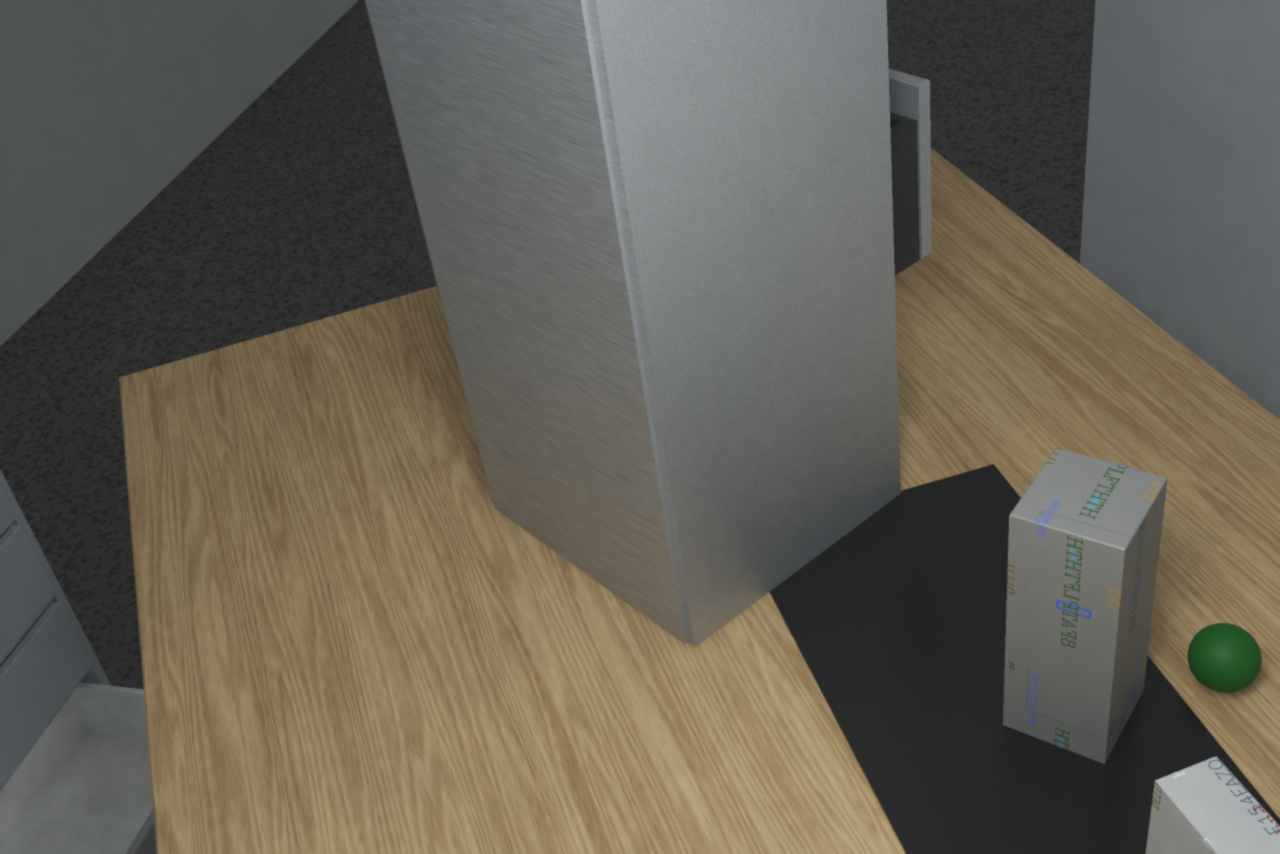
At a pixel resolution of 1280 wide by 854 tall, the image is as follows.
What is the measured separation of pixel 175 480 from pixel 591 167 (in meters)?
0.65

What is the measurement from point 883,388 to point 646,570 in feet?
0.75

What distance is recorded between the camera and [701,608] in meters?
1.04

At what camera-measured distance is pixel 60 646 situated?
179.6cm

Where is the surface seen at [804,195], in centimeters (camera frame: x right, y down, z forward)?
(10.8, -15.2, 93.8)

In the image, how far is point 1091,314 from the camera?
1.33m

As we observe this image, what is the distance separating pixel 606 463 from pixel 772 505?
0.13m

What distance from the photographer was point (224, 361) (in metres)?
1.47

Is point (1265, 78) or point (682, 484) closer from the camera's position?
point (682, 484)

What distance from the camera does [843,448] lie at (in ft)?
3.55

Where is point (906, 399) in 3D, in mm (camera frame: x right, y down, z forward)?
(236, -24, 1266)

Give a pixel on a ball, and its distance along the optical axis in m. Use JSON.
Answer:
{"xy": [1224, 657], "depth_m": 0.933}

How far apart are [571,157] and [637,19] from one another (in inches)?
3.88

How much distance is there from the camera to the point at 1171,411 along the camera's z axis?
1203 mm

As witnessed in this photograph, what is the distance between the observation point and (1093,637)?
0.86m

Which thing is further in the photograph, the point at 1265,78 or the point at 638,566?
the point at 1265,78

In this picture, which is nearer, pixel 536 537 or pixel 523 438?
pixel 523 438

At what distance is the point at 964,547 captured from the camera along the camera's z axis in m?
1.10
